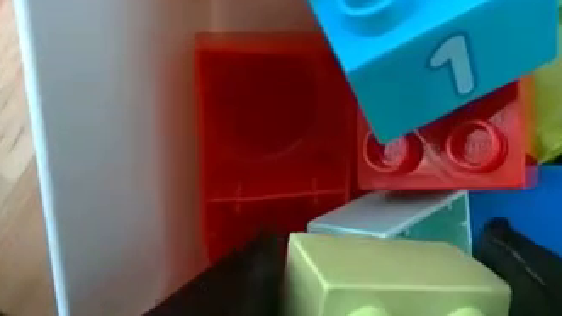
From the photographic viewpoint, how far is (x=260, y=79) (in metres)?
0.121

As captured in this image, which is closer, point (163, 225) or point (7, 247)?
point (163, 225)

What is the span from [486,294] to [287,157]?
5.6 cm

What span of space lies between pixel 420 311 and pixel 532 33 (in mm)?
42

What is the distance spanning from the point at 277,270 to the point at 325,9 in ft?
0.140

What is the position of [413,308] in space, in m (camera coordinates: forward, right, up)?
(0.076, 0.019, -0.021)

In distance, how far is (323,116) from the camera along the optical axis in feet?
0.401

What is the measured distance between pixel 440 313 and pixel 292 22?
3.54 inches

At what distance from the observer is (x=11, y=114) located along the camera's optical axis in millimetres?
162

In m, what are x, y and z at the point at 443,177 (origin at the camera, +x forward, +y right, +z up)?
(0.096, 0.029, -0.003)

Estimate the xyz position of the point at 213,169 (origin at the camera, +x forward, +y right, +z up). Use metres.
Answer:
(0.122, -0.015, -0.002)

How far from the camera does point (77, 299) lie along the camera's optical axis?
0.085 meters

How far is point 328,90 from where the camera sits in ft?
0.398

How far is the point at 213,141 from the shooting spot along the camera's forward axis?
0.122 metres

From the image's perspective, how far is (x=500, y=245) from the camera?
8.9 cm

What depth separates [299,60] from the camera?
120mm

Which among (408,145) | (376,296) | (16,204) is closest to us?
(376,296)

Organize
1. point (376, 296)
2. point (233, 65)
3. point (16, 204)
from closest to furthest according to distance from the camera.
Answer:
point (376, 296) < point (233, 65) < point (16, 204)

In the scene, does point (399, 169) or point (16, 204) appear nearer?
point (399, 169)

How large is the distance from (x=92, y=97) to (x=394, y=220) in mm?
57

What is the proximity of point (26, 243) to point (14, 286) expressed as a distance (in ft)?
0.056

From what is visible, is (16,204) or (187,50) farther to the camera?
(16,204)

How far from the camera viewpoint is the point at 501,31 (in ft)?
0.240
